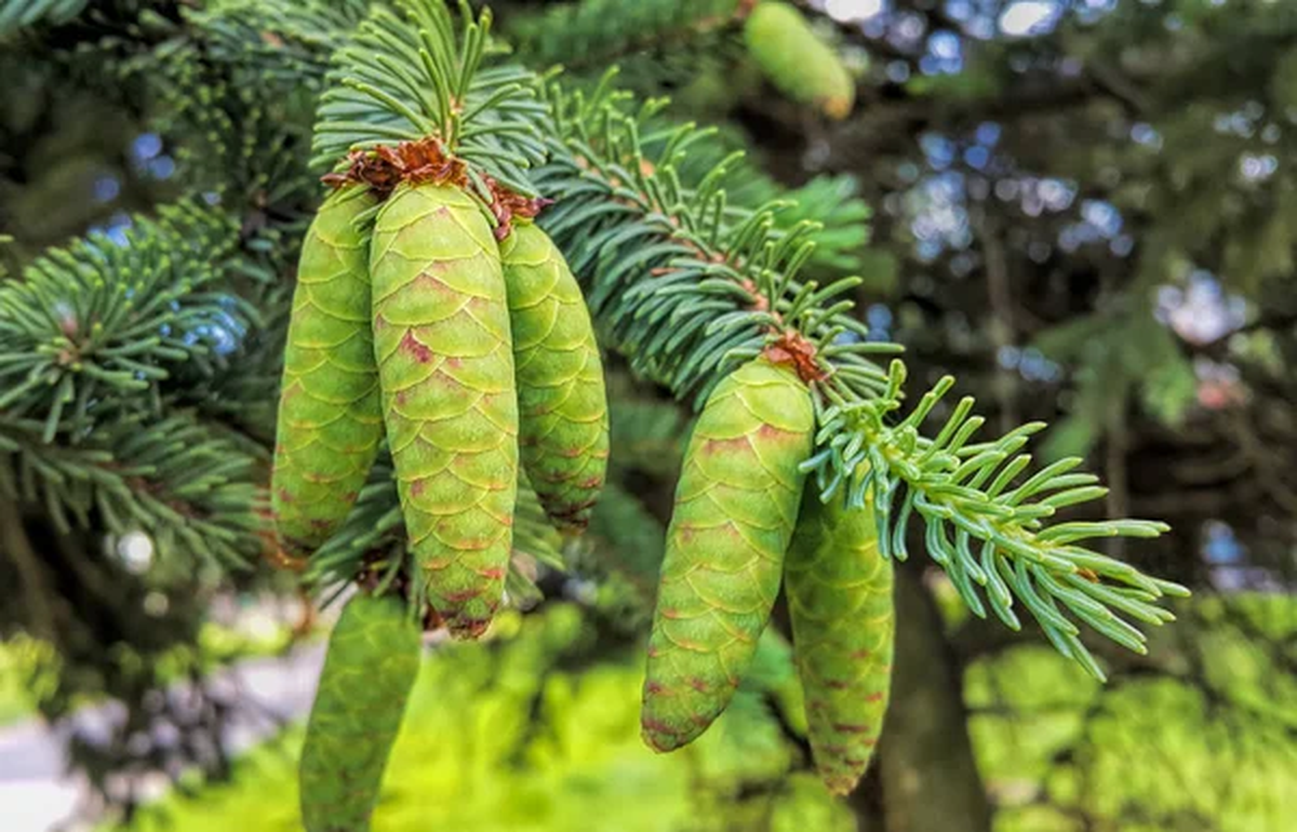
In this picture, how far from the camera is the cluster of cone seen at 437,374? approximately 23.1 cm
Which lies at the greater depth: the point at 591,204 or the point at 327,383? the point at 591,204
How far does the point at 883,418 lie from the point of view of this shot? approximately 25.4 cm
